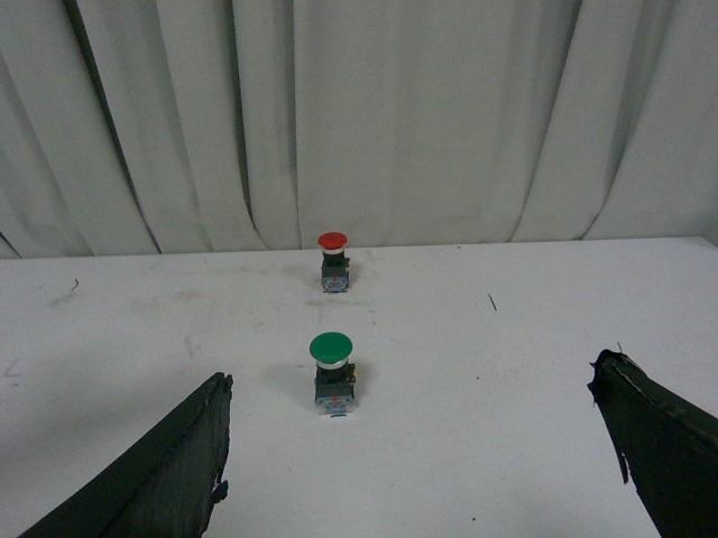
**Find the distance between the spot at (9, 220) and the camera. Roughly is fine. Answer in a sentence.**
In this image, the depth of the spot at (9, 220) is roughly 0.67 m.

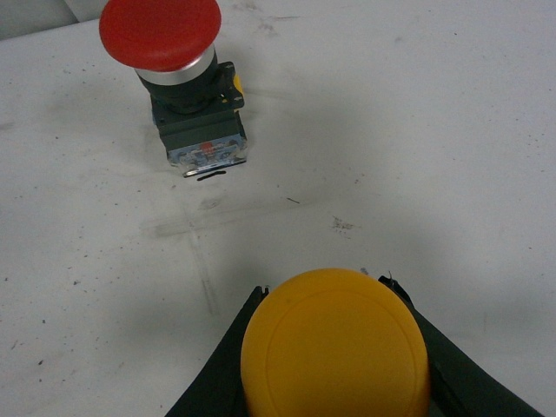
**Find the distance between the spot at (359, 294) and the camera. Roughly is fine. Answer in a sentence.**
In this image, the depth of the spot at (359, 294) is roughly 0.07 m.

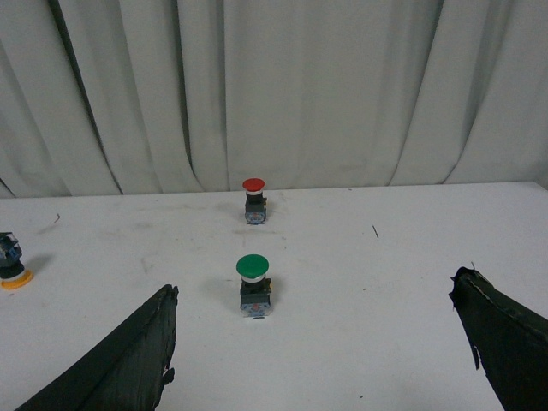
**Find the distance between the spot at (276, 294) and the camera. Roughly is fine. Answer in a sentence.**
In this image, the depth of the spot at (276, 294) is roughly 0.46 m.

